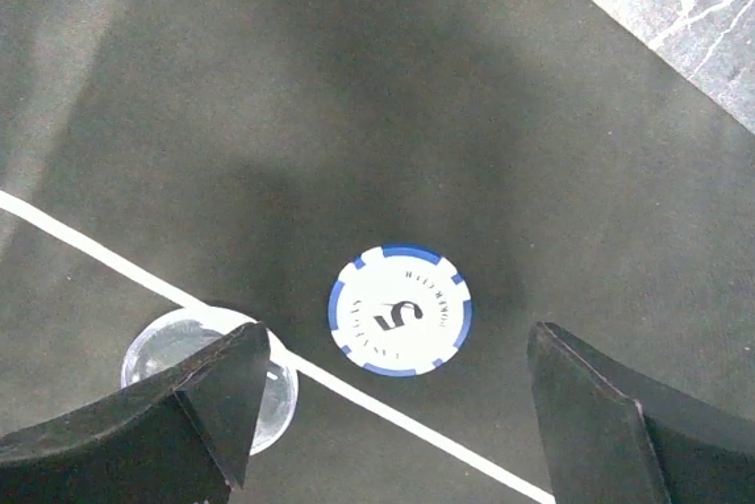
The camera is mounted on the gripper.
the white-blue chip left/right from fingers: Right: 0.001m
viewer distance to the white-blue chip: 0.160m
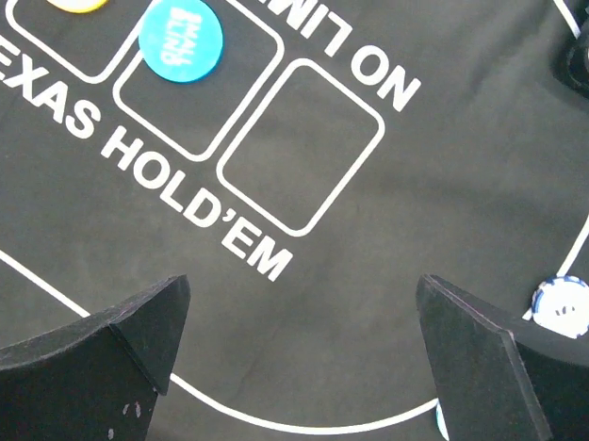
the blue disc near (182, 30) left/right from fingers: Left: 0.071m
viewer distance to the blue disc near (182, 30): 0.245m
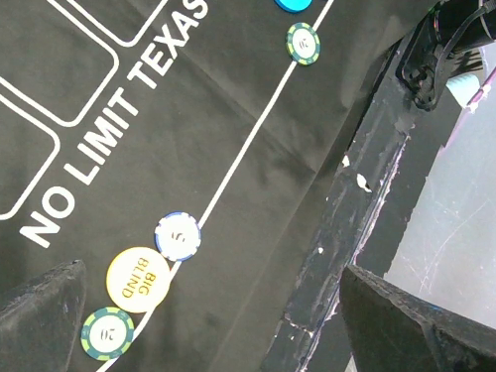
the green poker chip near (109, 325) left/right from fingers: Left: 0.079m
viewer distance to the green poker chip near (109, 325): 0.322m
